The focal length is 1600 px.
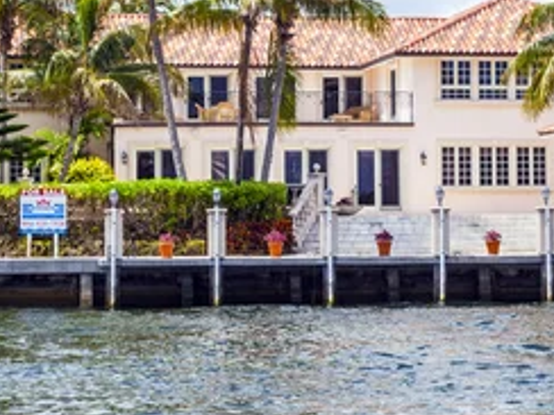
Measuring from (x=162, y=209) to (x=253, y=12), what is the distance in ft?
22.4

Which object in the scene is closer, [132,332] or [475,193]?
[132,332]

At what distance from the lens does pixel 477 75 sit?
5141 cm

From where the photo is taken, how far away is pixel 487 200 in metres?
51.2

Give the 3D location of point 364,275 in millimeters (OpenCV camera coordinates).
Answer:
(1956, 1521, 35848)

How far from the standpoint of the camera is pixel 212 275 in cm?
3556

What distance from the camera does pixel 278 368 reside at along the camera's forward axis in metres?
24.7

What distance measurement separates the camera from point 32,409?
68.5 feet

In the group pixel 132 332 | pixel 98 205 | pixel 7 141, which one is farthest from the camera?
pixel 7 141

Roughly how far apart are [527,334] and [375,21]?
55.2 feet

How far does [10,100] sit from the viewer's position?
54.5 metres

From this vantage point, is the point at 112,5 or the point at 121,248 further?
the point at 112,5

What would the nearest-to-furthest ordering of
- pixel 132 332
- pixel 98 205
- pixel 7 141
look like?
pixel 132 332, pixel 98 205, pixel 7 141

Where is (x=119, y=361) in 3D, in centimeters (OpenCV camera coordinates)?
(-250, 244, 2577)

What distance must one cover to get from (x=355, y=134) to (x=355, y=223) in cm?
853

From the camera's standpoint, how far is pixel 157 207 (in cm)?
3865

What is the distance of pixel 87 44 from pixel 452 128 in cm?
1192

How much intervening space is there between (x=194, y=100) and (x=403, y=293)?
18584 mm

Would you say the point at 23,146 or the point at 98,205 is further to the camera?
the point at 23,146

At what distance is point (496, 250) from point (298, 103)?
670 inches

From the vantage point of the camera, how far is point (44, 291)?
35589mm

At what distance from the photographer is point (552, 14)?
41106 millimetres

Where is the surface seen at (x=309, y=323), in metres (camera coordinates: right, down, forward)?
(0.65, 2.28, 31.70)
